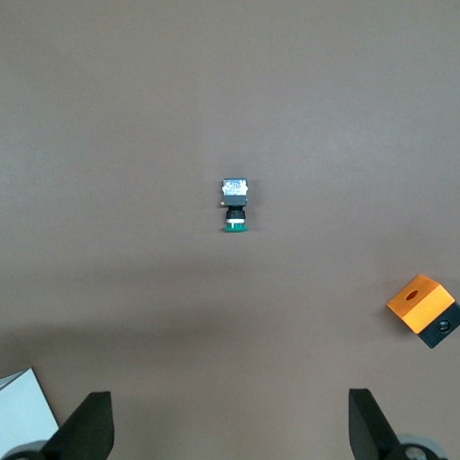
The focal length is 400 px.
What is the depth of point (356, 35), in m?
0.58
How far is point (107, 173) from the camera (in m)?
0.62
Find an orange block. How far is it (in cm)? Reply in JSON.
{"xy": [423, 300], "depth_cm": 56.2}
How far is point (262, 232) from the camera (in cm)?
62.5
